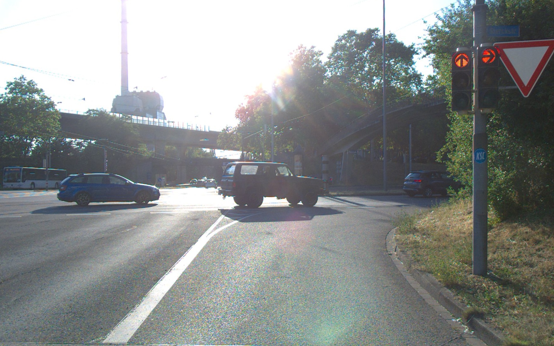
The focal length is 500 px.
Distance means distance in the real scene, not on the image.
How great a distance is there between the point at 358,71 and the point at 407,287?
69.9 meters

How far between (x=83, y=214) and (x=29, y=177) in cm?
5334

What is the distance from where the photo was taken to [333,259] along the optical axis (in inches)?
357

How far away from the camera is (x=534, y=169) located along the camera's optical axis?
32.8ft

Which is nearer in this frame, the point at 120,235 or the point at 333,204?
the point at 120,235

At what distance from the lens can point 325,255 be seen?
9439mm

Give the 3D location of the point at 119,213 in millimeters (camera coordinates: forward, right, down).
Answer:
(18516, -5868, 1450)

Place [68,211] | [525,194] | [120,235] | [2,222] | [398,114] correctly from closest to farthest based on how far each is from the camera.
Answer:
[525,194] < [120,235] < [2,222] < [68,211] < [398,114]

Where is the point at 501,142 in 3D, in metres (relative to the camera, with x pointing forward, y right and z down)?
(9.50, 4.31, -0.56)

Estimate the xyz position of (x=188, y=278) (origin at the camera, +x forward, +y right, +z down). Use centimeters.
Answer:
(678, -121, 138)

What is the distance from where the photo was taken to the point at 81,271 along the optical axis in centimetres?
777

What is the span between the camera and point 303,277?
24.0ft

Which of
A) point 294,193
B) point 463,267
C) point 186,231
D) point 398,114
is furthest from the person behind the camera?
point 398,114

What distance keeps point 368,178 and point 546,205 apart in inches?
2494

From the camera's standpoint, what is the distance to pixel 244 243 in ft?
35.2

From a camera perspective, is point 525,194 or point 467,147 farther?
point 467,147

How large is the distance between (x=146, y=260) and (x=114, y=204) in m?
16.4

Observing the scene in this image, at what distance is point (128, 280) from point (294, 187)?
16.2 metres

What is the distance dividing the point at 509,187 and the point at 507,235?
52.3 inches

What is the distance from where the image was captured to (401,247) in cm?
974

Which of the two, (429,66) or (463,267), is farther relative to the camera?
(429,66)

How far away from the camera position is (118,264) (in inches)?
330

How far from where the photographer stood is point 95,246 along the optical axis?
10.3m
